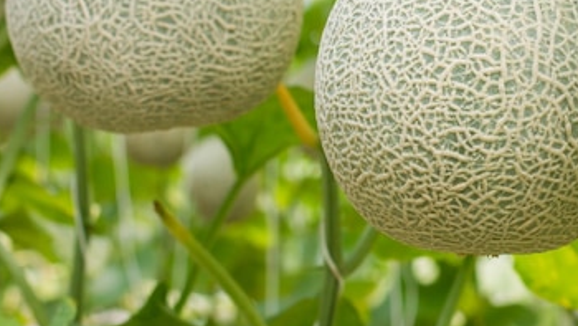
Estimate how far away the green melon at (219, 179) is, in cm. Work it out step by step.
Endpoints: (211, 135), (211, 219)
Actual size ~ 11.8 cm
Size in pixels = 219 - 135 = 84 px
Focal length ~ 1150 px
Depth = focal length * actual size / size in pixels = 1150 * 11.8 / 84 = 161.5 cm
